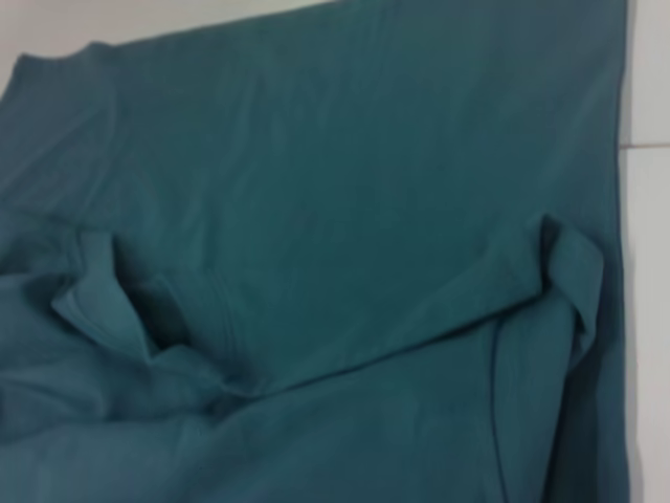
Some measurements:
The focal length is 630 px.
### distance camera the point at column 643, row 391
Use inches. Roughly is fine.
I'd say 10 in.

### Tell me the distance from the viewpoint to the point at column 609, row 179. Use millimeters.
Roughly 311 mm from the viewpoint.

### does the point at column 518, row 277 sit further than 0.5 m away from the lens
no

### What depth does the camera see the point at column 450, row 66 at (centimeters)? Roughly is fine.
I'd say 40 cm.

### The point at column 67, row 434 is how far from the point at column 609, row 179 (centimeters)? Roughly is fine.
Looks like 30 cm.

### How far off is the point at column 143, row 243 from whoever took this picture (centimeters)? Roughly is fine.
It's about 40 cm away.

